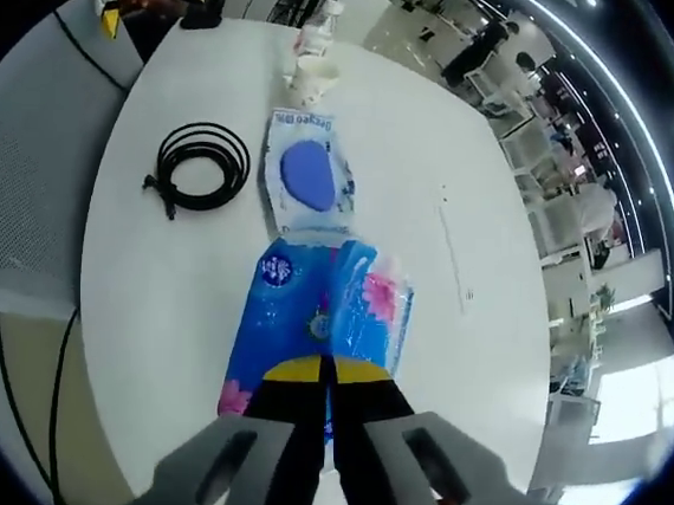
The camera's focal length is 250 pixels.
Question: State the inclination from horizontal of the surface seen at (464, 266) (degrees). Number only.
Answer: 0

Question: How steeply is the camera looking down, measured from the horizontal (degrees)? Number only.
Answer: 58

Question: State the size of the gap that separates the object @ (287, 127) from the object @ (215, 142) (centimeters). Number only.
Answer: 2

